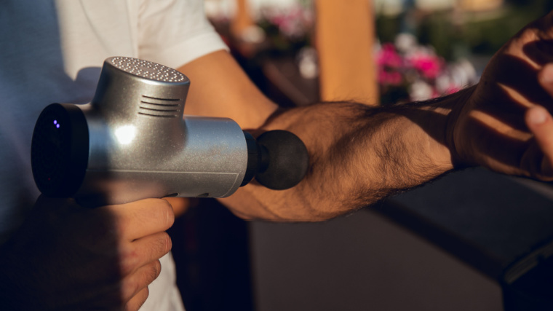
**Quick one: depth of the massage gun?**
0.519 meters

**Can you see whether point (9, 223) or point (490, 113) is farther from the camera?**
Point (9, 223)

**Tell me the distance from the viewpoint to point (480, 113).**
0.509 meters

**So how far away from us is point (23, 76) in this picture?**
0.627 meters

**How far is point (480, 113) located from the massage gun seen at (151, 144)?**
0.253 meters

**Distance, point (9, 223) to point (23, 76)?**
0.137 meters

